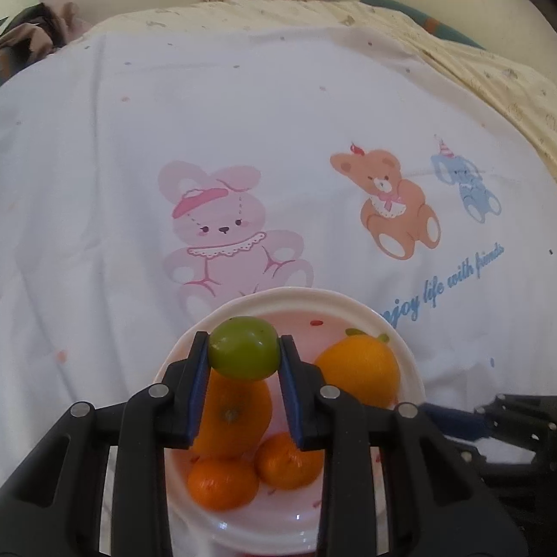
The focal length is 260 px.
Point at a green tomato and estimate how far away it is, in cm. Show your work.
Position in the image: (242, 345)
Endpoints: (208, 348), (279, 348)
Span in pixels = 279 - 208 = 71 px
Physical span ≈ 3.0 cm
Distance from the camera = focal length × physical span / span in pixels = 260 × 3.0 / 71 = 11.0 cm
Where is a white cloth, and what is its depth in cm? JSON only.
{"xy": [54, 269], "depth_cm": 18.3}
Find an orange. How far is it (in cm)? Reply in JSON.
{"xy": [282, 467], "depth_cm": 12.2}
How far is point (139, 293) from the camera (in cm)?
18.4
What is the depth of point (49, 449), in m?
0.05
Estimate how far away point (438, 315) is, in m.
0.18
